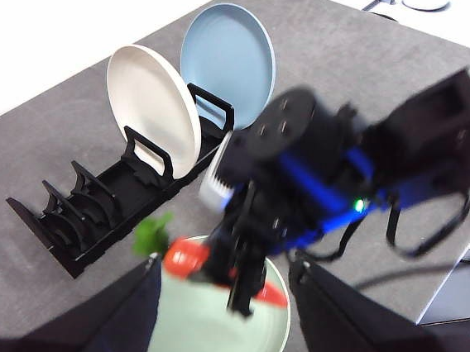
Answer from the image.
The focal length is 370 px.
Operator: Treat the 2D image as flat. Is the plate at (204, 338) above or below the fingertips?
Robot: Below.
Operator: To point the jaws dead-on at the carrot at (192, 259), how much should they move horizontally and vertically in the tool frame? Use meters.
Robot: 0.03 m to the left and 0.08 m down.
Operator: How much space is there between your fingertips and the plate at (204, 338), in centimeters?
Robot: 35 cm.
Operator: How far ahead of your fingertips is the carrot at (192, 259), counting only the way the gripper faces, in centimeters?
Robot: 14 cm.
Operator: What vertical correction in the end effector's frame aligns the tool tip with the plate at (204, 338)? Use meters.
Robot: 0.25 m down.
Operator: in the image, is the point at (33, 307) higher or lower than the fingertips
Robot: Lower.
